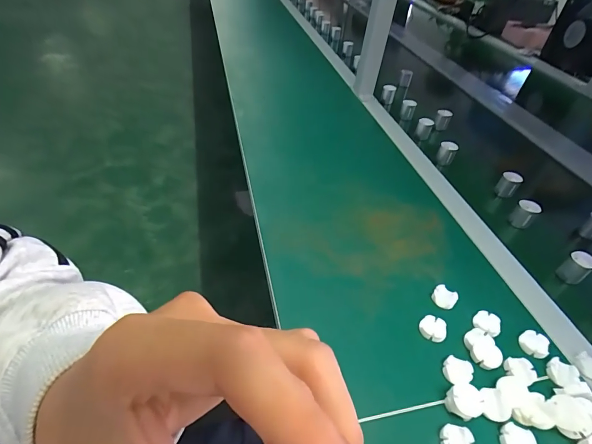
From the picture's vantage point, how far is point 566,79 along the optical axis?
3.342 ft

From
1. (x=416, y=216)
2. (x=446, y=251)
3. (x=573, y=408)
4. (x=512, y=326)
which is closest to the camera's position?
(x=573, y=408)

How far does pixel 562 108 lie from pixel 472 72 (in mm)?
430

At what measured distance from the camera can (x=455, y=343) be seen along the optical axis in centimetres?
37.3

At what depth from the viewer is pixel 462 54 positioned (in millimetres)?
1370

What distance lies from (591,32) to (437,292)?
1.080m

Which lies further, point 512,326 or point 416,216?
point 416,216

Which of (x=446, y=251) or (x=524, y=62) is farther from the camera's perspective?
(x=524, y=62)

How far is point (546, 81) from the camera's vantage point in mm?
1088

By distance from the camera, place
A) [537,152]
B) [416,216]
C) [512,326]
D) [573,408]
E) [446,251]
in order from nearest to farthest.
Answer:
[573,408] < [512,326] < [446,251] < [416,216] < [537,152]

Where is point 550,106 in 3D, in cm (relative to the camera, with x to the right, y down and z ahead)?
(77.6, -35.3, 106.4)

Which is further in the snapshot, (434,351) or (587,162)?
(587,162)

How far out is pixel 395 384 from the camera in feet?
1.117

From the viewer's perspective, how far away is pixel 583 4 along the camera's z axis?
103.7 cm

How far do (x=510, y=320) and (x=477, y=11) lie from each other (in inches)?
53.89

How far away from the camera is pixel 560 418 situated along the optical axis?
1.018 ft

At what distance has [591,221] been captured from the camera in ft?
1.720

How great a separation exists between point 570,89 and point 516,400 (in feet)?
3.398

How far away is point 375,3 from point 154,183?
3.978ft

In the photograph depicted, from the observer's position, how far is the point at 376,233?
0.493 m

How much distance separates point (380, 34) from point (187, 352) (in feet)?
2.736

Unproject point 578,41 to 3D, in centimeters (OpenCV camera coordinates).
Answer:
(83.6, -53.4, 103.1)

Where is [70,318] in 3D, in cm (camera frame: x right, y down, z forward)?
(-12.2, 5.2, 18.9)
